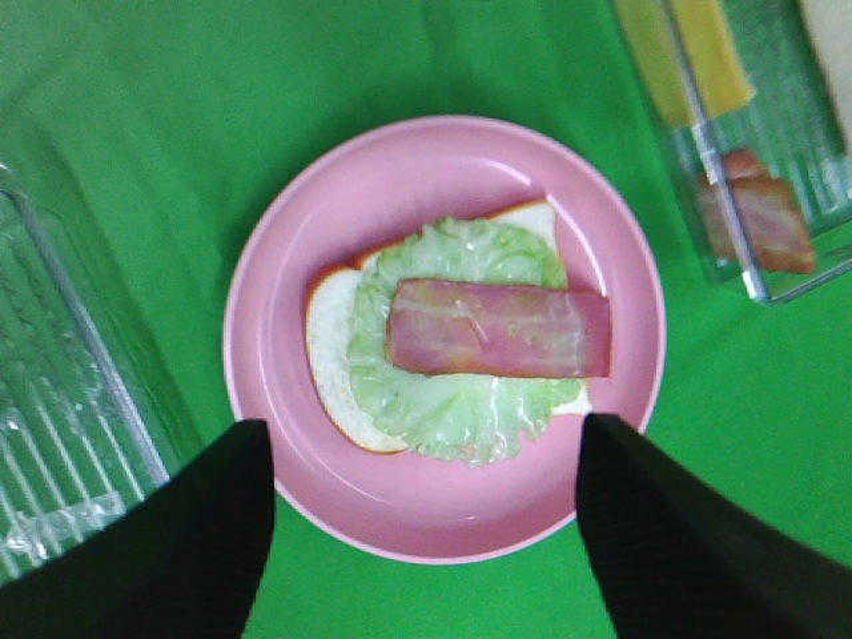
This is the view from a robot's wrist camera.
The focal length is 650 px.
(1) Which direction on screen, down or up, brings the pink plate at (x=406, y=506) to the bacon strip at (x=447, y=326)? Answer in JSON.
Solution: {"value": "up"}
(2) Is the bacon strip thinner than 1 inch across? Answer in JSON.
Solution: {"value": false}
